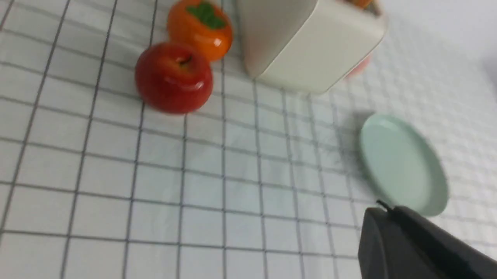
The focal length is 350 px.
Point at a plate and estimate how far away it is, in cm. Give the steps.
Pixel: (401, 161)
Edges: (378, 114), (426, 215)
Size in the image = √((426 - 378)² + (215 - 114)²) = 112 px
True size ≈ 16.8 cm
Depth = focal length × true size / size in the image = 350 × 16.8 / 112 = 52.5 cm
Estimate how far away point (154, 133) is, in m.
0.361
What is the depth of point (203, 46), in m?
0.402
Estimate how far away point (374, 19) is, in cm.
39.3
